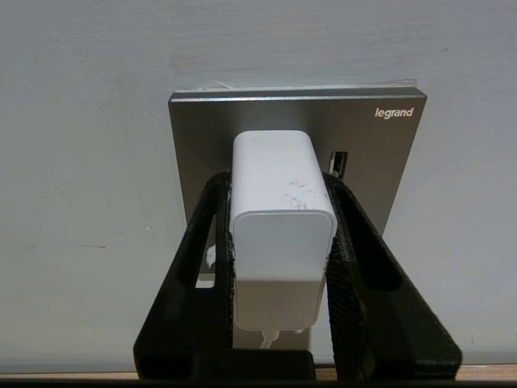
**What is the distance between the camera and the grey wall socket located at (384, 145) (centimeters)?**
14 cm

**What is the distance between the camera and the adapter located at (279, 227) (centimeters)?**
10 cm

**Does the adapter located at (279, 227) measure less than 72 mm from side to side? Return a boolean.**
True

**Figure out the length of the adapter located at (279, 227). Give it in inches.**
3 in

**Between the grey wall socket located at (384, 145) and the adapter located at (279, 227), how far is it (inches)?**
3 in

